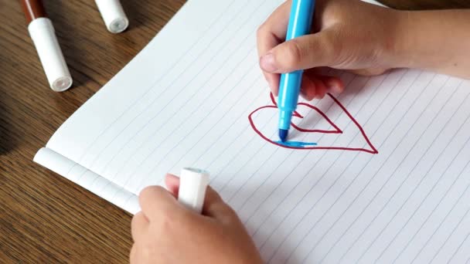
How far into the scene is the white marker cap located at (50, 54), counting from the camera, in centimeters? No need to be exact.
43 cm.
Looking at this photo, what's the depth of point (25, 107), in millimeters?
422 mm.
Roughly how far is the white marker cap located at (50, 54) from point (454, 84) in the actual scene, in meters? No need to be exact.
0.21 m.
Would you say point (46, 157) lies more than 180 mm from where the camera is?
Yes.
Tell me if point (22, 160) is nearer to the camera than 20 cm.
No.
